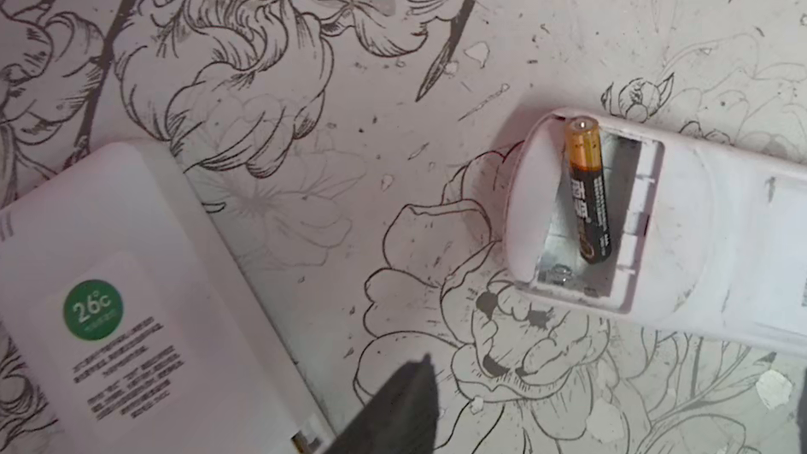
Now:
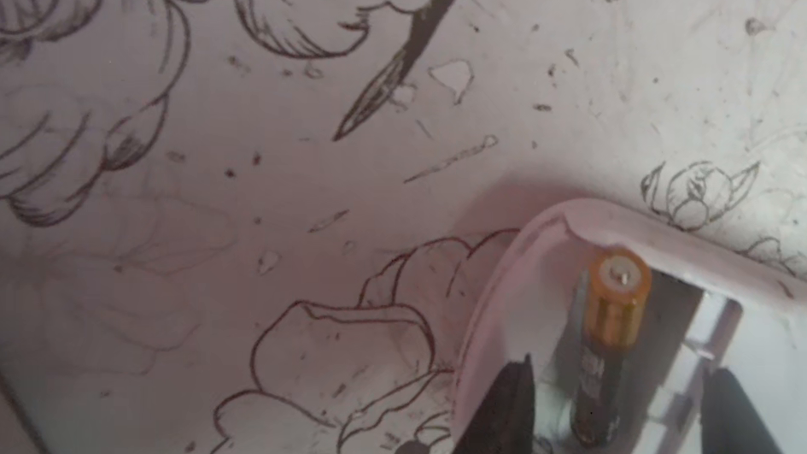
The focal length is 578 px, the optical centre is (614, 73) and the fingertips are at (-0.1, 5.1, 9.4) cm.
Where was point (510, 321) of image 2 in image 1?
[529, 182]
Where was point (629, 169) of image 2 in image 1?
[592, 90]
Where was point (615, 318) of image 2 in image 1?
[581, 147]
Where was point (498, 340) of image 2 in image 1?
[524, 196]
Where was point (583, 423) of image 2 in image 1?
[585, 245]
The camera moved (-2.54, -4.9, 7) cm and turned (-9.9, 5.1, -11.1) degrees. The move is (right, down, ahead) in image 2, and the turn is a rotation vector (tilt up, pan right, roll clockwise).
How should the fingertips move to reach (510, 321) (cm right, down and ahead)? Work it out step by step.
Same point in image 1: (529, 182)
Lens distortion: small
Corrected for the turn = (529, 182) rotated by (9.9, -5.1, 11.1) degrees = (468, 59)
Shift in y = 59 - 321 = -262 px
Pixels from centre = 59 - 73 = -14 px
Depth = (focal length * move down - pixels from centre * move ahead) / shift = (578 * (-4.9) - (-14) * 7) / (-262) = (-2832.2 - (-98)) / (-262) = -2734.2 / (-262) = 10.4 cm
Right of the camera ~ -1.9 cm
Down from the camera ~ 4.2 cm
Offset = (right, down, depth) - fingertips = (-1.9, 4.2, 10.4) - (-0.1, 5.1, 9.4) = (-1.8, -0.9, 1.0) cm
Between the fingers? maybe
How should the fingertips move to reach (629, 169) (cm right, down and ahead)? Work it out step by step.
Same point in image 1: (592, 90)
Lens distortion: small
Corrected for the turn = (592, 90) rotated by (9.9, -5.1, 11.1) degrees = (547, -20)
Shift in y = -20 - 169 = -189 px
Pixels from centre = -20 - 73 = -93 px
Depth = (focal length * move down - pixels from centre * move ahead) / shift = (578 * (-4.9) - (-93) * 7) / (-189) = (-2832.2 - (-651)) / (-189) = -2181.2 / (-189) = 11.5 cm
Right of the camera = (x - centre x) * depth / focal length = (629 - 614) * 11.5 / 578 = 0.3 cm
Down from the camera = (y - centre y) * depth / focal length = (169 - 73) * 11.5 / 578 = 1.9 cm
Offset = (right, down, depth) - fingertips = (0.3, 1.9, 11.5) - (-0.1, 5.1, 9.4) = (0.4, -3.2, 2.1) cm
Between the fingers? no
